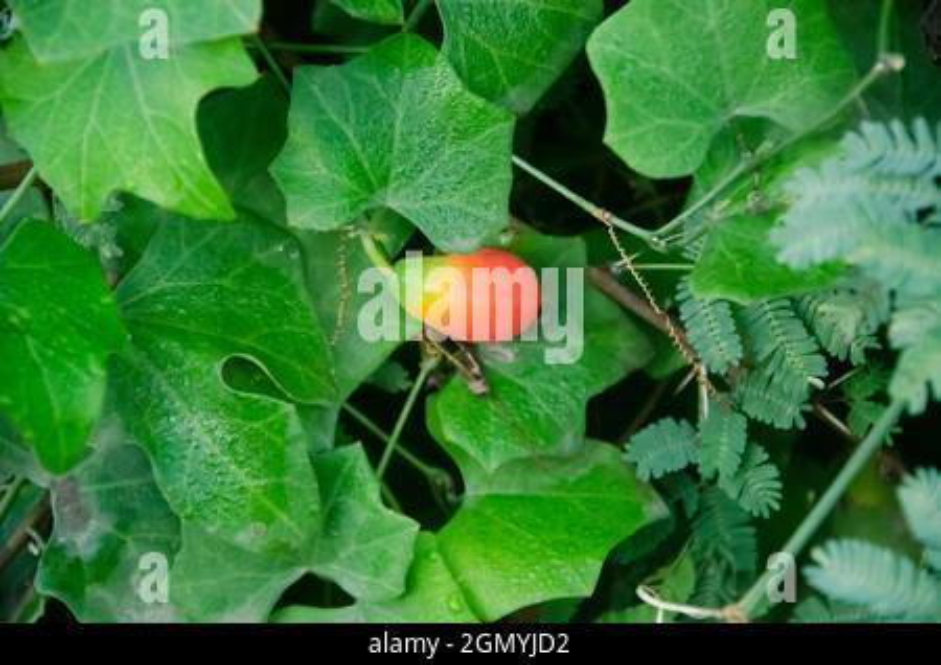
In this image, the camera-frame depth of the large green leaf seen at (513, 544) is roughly 67 cm.
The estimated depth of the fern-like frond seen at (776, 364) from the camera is 66 cm.
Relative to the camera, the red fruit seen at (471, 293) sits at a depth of 65 cm.
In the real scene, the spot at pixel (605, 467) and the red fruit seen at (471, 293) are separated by 8 cm, point to point.
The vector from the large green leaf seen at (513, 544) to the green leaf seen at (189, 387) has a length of 11 cm.
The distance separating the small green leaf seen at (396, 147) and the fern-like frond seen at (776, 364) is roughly 13 cm.
